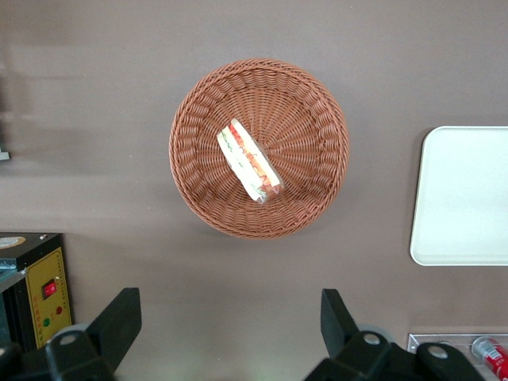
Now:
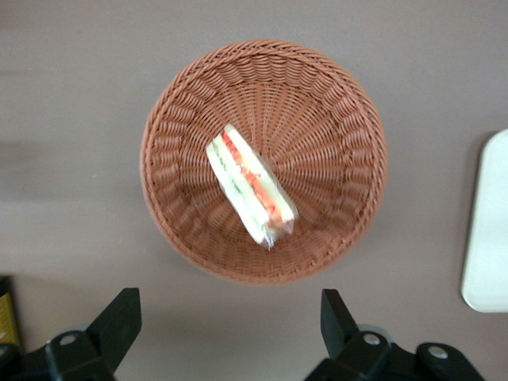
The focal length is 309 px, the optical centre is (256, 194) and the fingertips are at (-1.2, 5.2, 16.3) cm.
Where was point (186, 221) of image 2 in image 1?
[201, 190]
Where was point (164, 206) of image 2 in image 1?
[185, 178]
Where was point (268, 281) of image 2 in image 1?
[261, 235]
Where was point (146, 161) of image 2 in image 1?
[173, 144]
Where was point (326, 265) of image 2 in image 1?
[304, 224]
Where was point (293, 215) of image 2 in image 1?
[279, 182]
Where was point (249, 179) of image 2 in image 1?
[249, 158]
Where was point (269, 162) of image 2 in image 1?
[263, 147]
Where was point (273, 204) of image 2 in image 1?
[265, 174]
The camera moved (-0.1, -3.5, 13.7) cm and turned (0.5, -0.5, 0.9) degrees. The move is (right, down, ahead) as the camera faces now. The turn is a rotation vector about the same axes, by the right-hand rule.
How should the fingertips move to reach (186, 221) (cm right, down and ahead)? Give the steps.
Match in image 1: (201, 190)
Lens distortion: small
Without the rotation = (201, 190) rotated by (-0.5, 0.5, -0.9) degrees = (204, 194)
Parallax in y = 194 - 221 = -27 px
Pixels from centre = 194 - 194 = 0 px
Depth = (focal length × move down - pixels from centre × move ahead) / parallax = (309 × (-3.5) - 0 × 13.7) / (-27) = (-1081.5 - 0) / (-27) = -1081.5 / (-27) = 40.1 cm
Right of the camera = (x - centre x) × depth / focal length = (186 - 256) × 40.1 / 309 = -9.1 cm
Down from the camera = (y - centre y) × depth / focal length = (221 - 194) × 40.1 / 309 = 3.5 cm
Offset = (right, down, depth) - fingertips = (-9.1, 3.5, 40.1) - (-1.2, 5.2, 16.3) = (-7.9, -1.7, 23.8) cm
Between the fingers? no
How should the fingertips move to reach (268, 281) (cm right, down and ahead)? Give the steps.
Match in image 1: (261, 235)
Lens distortion: small
Without the rotation = (261, 235) rotated by (-0.5, 0.5, -0.9) degrees = (264, 238)
Parallax in y = 238 - 281 = -43 px
Pixels from centre = 238 - 194 = 44 px
Depth = (focal length × move down - pixels from centre × move ahead) / parallax = (309 × (-3.5) - 44 × 13.7) / (-43) = (-1081.5 - 602.8) / (-43) = -1684.3 / (-43) = 39.2 cm
Right of the camera = (x - centre x) × depth / focal length = (268 - 256) × 39.2 / 309 = 1.5 cm
Down from the camera = (y - centre y) × depth / focal length = (281 - 194) × 39.2 / 309 = 11.0 cm
Offset = (right, down, depth) - fingertips = (1.5, 11.0, 39.2) - (-1.2, 5.2, 16.3) = (2.7, 5.8, 22.9) cm
Between the fingers? no
